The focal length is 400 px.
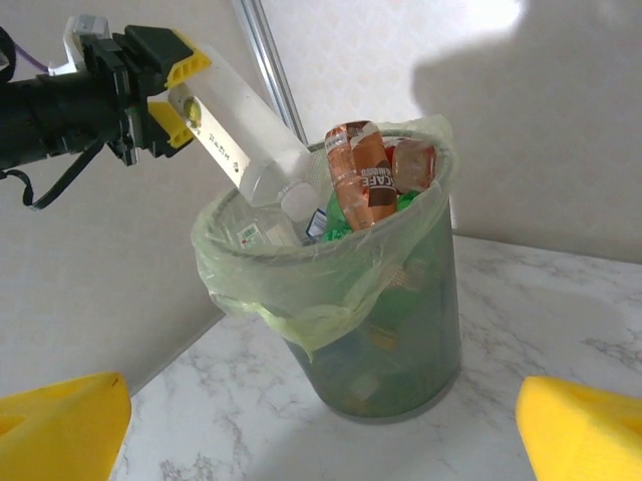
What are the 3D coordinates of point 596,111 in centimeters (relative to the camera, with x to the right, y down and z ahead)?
(35.4, -17.0, 50.3)

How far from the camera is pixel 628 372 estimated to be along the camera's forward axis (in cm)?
43.8

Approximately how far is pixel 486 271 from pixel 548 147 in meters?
0.207

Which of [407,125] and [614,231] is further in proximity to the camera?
[614,231]

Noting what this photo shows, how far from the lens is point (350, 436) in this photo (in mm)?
478

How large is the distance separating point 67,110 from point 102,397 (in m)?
0.283

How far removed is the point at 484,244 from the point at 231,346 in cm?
47.8

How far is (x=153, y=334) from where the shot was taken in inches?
29.11

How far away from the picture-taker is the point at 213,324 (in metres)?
0.759

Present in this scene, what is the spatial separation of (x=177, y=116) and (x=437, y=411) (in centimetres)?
43.4

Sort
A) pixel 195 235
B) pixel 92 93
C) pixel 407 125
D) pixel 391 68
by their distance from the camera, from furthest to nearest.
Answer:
pixel 391 68
pixel 407 125
pixel 195 235
pixel 92 93

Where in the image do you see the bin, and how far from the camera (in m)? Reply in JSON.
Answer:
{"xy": [401, 331], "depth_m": 0.392}

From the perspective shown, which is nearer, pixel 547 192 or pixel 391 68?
pixel 547 192

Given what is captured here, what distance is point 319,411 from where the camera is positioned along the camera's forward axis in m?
0.521

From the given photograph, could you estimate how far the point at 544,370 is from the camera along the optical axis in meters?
0.471

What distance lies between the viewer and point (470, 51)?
21.96 inches

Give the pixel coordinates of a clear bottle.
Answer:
[245, 135]

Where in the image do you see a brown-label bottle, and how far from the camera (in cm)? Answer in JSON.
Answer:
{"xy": [361, 178], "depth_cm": 36.4}

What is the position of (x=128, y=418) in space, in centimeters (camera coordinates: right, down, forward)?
(-4.7, 4.3, 9.6)

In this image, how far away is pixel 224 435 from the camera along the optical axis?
0.535m
